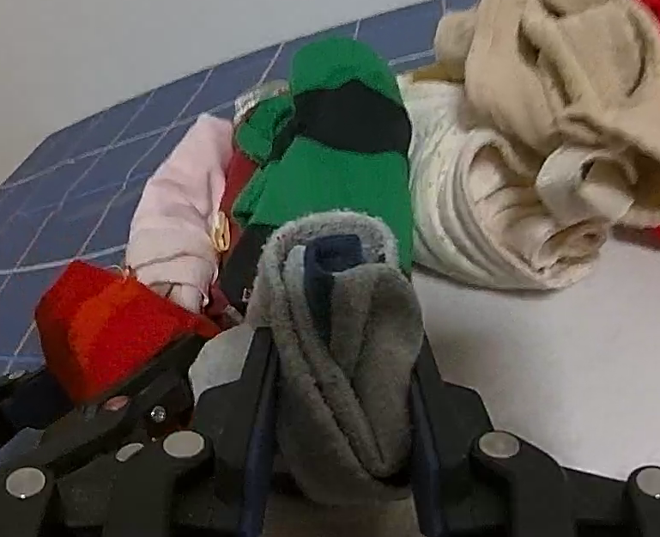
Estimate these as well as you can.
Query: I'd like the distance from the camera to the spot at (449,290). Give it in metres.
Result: ~0.196 metres
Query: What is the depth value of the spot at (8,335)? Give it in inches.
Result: ~11.5 inches
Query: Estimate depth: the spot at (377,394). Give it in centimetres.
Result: ~10.0 centimetres
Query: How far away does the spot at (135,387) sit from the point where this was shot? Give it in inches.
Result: ~5.9 inches
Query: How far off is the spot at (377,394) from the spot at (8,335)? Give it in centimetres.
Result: ~28.9 centimetres
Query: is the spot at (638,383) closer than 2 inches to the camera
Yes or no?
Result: no
